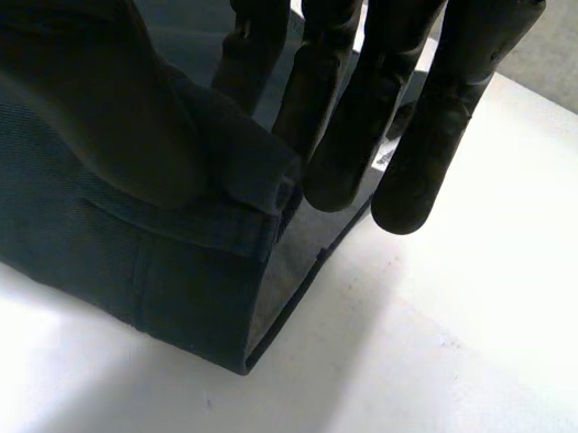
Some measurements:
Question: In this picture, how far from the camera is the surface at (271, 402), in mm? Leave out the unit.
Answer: 148

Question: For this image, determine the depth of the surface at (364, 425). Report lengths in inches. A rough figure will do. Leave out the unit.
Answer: 6

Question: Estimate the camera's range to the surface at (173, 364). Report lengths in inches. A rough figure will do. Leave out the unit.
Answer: 6

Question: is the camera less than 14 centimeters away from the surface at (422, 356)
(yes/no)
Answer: No

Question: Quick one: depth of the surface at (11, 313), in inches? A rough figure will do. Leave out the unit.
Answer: 5

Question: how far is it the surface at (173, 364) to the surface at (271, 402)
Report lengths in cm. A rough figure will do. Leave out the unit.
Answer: 4

